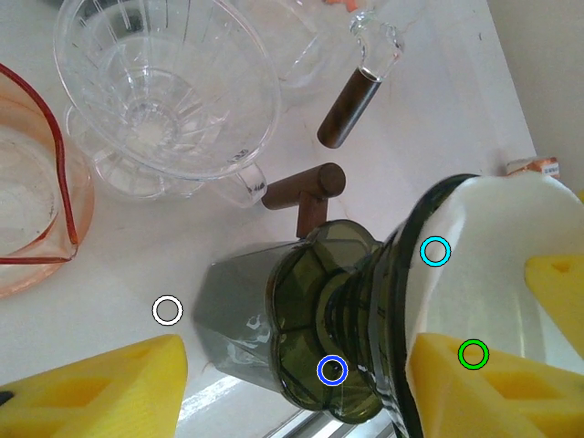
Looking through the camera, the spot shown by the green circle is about 7.6 centimetres away.
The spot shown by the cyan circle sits 9.8 centimetres from the camera.
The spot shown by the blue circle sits 16.4 centimetres from the camera.
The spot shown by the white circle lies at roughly 22.5 centimetres from the camera.
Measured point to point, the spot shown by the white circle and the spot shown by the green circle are 19.2 centimetres apart.
